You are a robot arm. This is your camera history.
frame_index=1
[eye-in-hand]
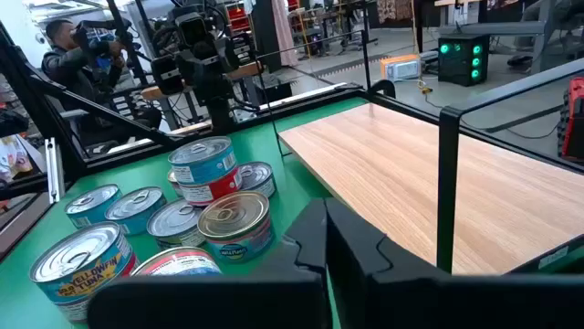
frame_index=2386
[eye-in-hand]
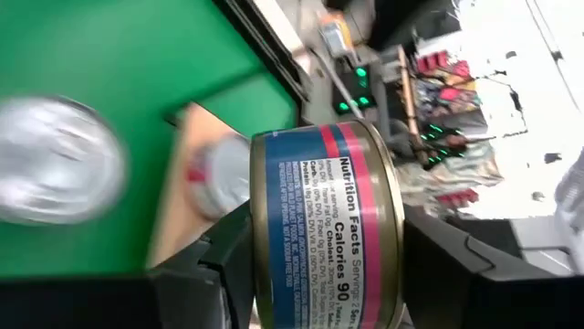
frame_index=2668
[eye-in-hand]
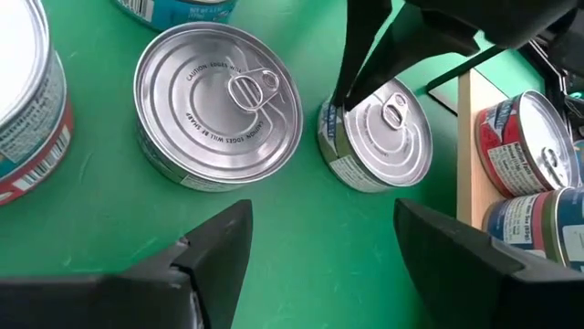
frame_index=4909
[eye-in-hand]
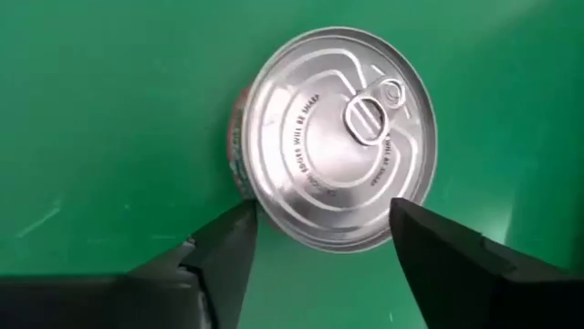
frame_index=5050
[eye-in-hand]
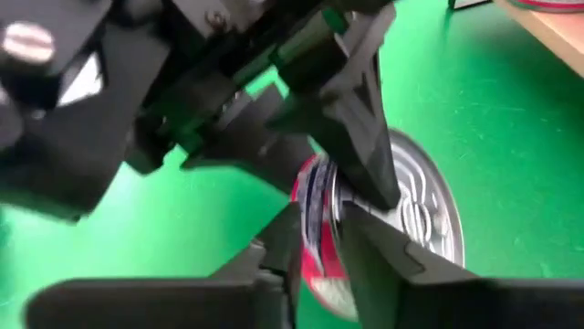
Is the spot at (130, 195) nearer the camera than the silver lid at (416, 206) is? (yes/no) no
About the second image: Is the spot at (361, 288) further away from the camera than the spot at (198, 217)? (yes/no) no
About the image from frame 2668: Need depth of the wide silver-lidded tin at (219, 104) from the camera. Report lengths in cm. 14.8 centimeters
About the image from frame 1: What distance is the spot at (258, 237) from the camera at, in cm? 33.0 centimeters
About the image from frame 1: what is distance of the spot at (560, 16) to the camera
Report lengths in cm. 242.7 centimeters
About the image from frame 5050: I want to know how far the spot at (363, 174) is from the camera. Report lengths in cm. 10.9 centimeters
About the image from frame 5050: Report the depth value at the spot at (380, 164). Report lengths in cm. 11.3 centimeters
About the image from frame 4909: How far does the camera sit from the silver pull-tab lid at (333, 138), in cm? 10.9 centimeters
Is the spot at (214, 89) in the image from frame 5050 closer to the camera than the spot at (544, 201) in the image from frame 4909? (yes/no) yes
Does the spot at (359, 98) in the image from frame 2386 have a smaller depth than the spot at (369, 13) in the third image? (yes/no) no
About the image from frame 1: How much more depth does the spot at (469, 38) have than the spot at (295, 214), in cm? 244.1 centimeters
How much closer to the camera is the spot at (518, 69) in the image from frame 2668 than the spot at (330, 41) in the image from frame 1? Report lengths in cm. 355.8 centimeters
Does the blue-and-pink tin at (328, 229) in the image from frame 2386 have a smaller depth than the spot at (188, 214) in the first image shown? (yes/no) yes
